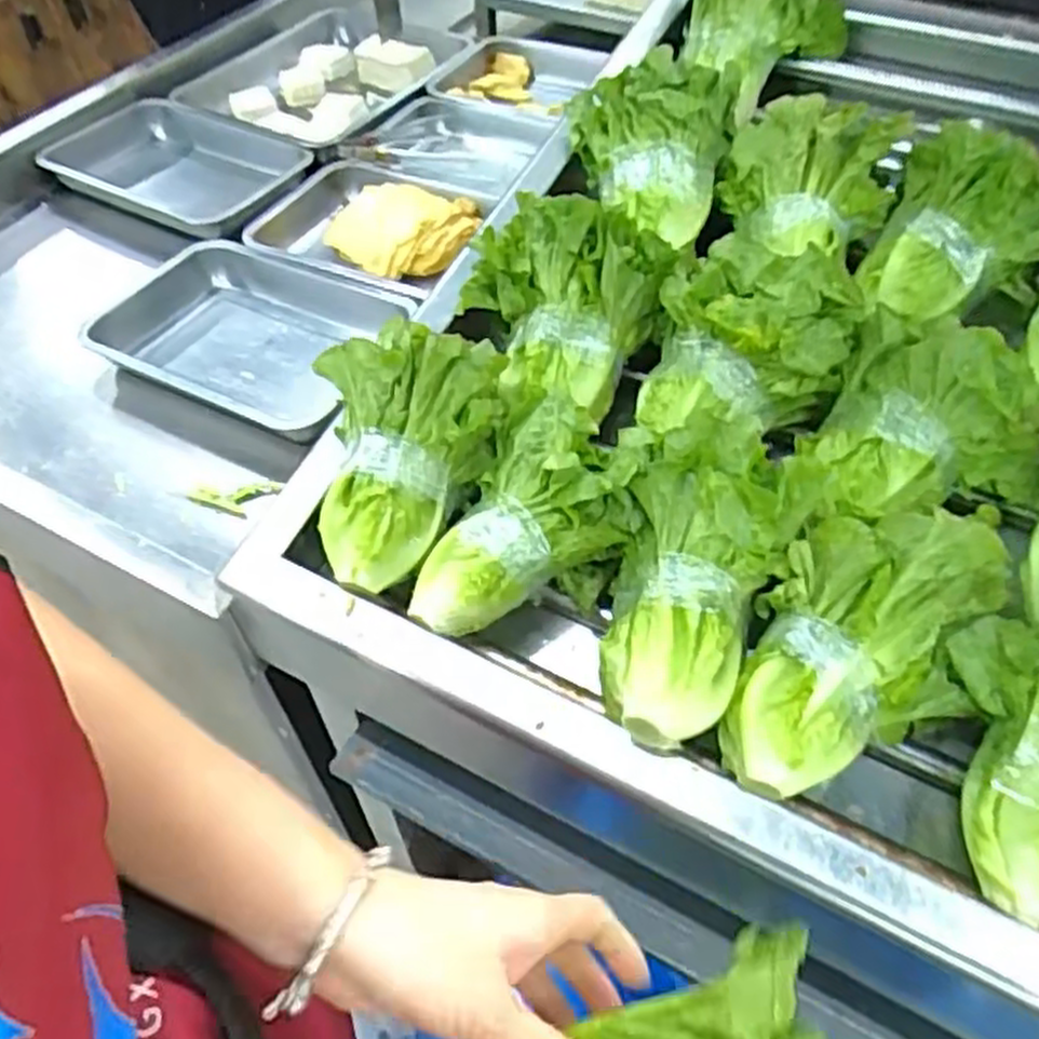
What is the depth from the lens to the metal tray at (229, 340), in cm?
94.9
